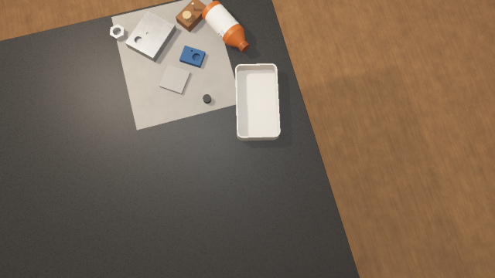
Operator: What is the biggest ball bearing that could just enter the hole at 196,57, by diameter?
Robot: 23 mm
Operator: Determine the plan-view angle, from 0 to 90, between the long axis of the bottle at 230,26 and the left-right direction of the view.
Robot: 50°
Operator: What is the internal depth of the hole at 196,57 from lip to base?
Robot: 10 mm
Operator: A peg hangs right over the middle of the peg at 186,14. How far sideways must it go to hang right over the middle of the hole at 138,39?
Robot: 154 mm
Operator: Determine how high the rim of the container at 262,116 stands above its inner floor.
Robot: 37 mm
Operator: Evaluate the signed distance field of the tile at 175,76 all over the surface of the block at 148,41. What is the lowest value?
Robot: 38 mm
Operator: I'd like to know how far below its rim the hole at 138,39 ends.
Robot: 11 mm
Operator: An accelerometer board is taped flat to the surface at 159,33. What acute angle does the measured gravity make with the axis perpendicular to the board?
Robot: 0°
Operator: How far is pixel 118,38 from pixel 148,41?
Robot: 93 mm
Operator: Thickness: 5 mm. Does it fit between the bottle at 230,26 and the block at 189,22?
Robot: yes
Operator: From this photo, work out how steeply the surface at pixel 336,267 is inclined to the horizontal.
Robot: 0°
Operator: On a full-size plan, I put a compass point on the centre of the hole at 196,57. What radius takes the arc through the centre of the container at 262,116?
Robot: 220 mm
